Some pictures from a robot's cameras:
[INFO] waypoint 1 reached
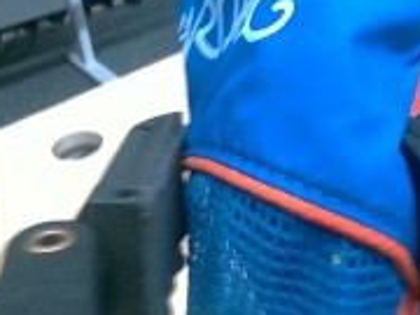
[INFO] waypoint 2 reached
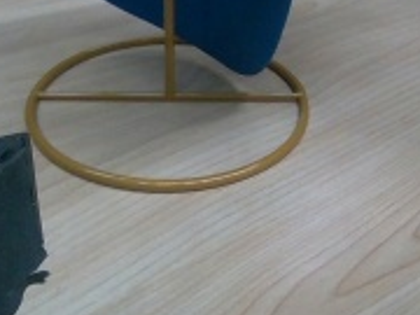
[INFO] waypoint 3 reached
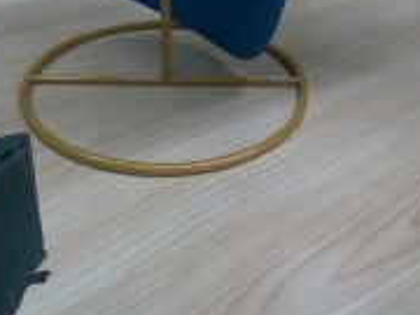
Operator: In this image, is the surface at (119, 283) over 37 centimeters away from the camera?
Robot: No.
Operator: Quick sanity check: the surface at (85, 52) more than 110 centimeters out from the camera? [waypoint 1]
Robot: Yes.
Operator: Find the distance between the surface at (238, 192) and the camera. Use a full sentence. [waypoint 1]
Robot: Looking through the camera, the surface at (238, 192) is about 9.1 centimeters away.
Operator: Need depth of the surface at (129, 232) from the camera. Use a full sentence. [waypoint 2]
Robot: Seen from the camera, the surface at (129, 232) lies at a depth of 21.7 centimeters.
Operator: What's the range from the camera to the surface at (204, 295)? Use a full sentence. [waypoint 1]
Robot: The depth of the surface at (204, 295) is 9.1 centimeters.
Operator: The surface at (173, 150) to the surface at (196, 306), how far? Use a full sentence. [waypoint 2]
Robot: The real-world distance between the surface at (173, 150) and the surface at (196, 306) is approximately 9.4 centimeters.
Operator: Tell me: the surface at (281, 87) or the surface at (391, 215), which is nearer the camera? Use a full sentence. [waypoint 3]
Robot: In the comparison between the surface at (281, 87) and the surface at (391, 215), the closer to the camera is the surface at (391, 215).
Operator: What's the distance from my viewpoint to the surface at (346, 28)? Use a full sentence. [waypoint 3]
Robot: The estimated depth of the surface at (346, 28) from the camera is 36.4 centimeters.
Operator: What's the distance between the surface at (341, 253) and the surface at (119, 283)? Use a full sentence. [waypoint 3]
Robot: The Euclidean distance from the surface at (341, 253) to the surface at (119, 283) measures 8.6 centimeters.
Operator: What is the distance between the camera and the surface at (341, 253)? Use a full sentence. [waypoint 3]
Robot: Relative to the camera, the surface at (341, 253) sits at a depth of 19.9 centimeters.
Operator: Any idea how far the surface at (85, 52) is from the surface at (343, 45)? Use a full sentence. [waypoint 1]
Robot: A string stretched from the surface at (85, 52) to the surface at (343, 45) would measure 189.1 centimeters.
